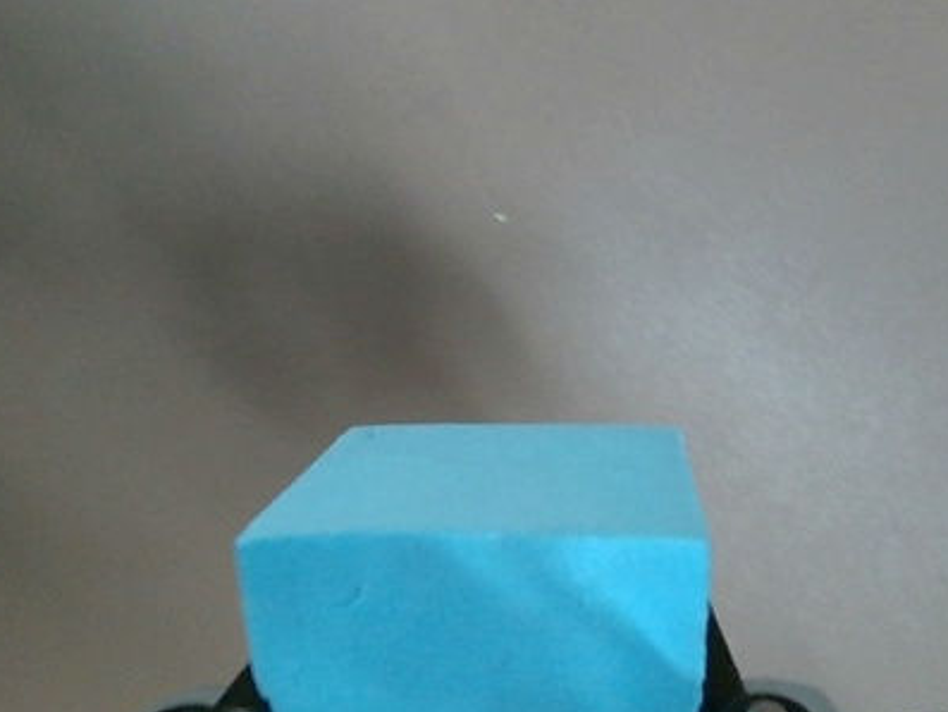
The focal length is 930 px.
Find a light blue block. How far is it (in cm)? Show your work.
Pixel: (476, 598)
Opposite edges: (249, 640), (703, 640)
Size in pixels = 703 - 249 = 454 px
Physical size: about 5.8 cm
Distance = focal length * physical size / size in pixels = 930 * 5.8 / 454 = 11.9 cm
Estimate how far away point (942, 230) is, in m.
0.32
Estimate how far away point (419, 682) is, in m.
0.12
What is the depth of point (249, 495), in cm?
32.3
